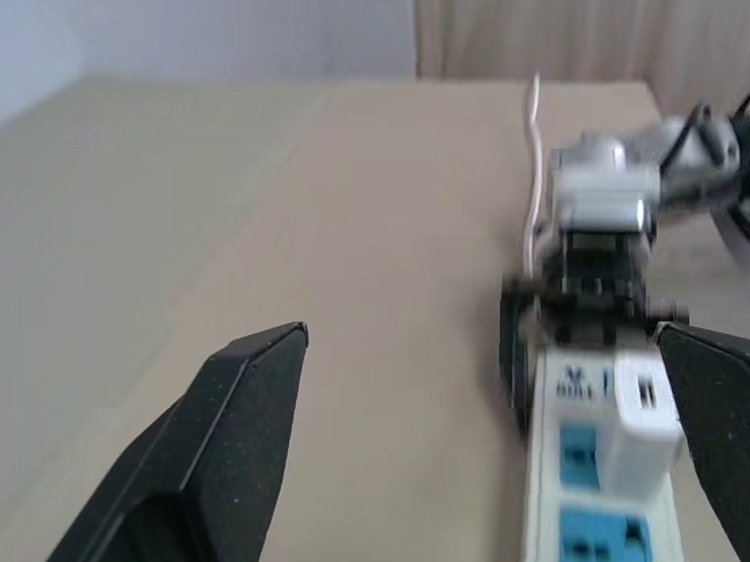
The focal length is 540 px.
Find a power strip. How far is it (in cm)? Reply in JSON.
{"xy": [602, 555], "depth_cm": 20.3}
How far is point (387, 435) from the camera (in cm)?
27.4
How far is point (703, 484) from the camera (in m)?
0.09
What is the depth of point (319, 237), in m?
0.42
